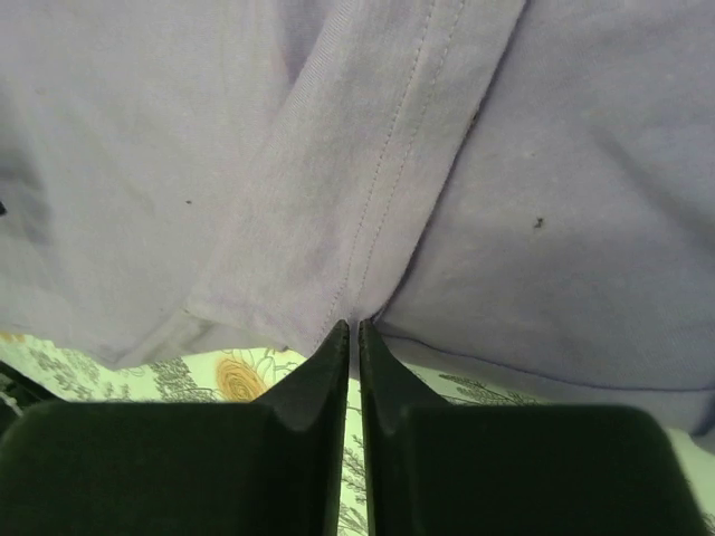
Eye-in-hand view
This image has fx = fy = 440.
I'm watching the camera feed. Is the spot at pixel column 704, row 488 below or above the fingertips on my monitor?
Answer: Below
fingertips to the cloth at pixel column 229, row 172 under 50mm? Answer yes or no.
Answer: No
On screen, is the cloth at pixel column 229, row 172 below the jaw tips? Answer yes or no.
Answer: No
